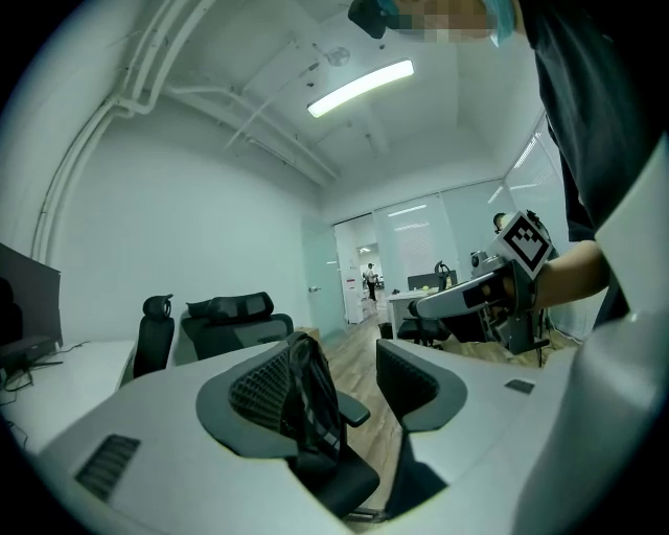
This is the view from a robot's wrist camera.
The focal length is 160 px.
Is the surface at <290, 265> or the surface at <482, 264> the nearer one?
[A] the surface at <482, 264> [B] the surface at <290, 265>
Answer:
A
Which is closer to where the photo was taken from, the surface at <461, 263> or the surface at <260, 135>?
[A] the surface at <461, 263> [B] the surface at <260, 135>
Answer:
B
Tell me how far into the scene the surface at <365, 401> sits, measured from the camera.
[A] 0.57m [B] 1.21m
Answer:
B
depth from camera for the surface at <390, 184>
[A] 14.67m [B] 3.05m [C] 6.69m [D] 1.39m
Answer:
B
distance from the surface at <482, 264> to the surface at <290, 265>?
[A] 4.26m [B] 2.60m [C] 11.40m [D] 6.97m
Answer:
B
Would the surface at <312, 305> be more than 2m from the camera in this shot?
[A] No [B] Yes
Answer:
B
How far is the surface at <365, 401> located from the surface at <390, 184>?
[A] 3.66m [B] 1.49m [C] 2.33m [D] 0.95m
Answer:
A
